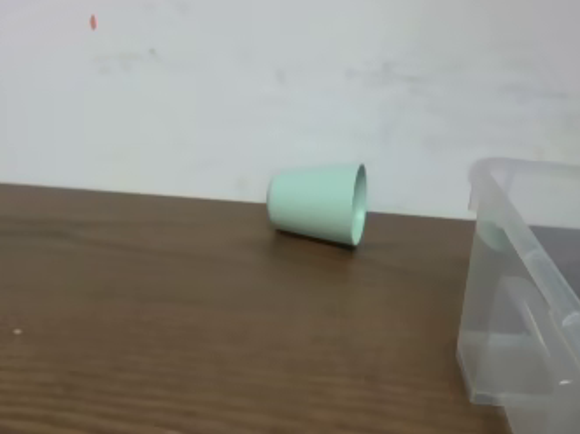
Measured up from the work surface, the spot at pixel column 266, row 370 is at 0.0 cm.
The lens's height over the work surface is 24.5 cm.
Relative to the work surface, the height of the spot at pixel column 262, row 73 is 13.4 cm.
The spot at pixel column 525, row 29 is 19.3 cm above the work surface.
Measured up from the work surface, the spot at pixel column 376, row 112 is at 10.8 cm.
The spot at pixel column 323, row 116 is 9.9 cm above the work surface.
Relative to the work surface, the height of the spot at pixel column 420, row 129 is 9.5 cm.
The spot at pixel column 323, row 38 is 16.9 cm above the work surface.
